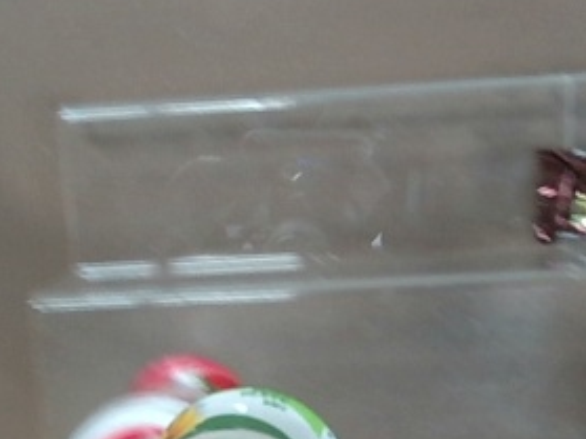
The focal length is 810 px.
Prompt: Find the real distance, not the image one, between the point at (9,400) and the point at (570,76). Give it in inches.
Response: 12.9 inches

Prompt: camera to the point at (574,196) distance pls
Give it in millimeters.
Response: 363 millimeters

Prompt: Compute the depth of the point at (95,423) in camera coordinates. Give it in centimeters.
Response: 24.1 centimeters

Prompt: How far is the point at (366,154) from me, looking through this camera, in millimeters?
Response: 405 millimeters

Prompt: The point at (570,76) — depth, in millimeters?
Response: 401 millimeters

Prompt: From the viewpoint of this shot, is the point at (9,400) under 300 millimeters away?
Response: no

